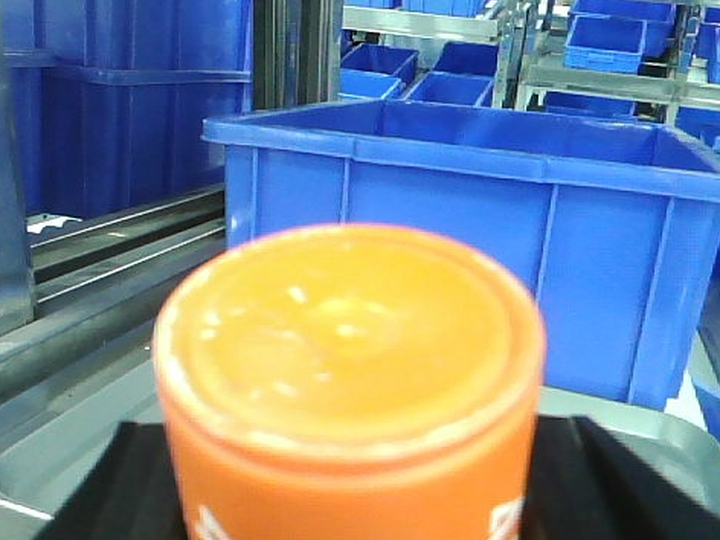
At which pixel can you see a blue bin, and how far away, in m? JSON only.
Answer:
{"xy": [473, 220], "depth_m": 0.503}

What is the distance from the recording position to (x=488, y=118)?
2.966 ft

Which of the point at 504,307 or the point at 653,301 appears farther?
the point at 653,301

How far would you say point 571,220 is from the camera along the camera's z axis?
0.483 meters

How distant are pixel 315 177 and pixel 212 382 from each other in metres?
0.449

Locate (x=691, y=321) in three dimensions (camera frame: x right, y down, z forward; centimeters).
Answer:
(21.5, 3.3, 49.8)

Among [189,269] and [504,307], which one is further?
[189,269]

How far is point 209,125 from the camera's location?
0.519m

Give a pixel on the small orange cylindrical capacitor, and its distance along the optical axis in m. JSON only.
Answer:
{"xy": [348, 382], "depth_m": 0.080}

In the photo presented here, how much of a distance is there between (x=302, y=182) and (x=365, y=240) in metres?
0.431

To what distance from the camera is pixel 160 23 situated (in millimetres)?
856

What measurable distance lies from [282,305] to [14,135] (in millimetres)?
438

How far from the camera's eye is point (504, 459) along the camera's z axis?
81mm

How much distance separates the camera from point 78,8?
30.72 inches

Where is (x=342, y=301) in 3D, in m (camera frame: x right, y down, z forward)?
(-0.002, 0.004, 0.092)

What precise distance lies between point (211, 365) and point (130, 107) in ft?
2.678

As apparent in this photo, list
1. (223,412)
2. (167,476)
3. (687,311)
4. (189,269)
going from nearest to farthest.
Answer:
1. (223,412)
2. (167,476)
3. (687,311)
4. (189,269)

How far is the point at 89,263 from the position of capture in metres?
0.739

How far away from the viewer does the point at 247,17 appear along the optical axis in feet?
3.300
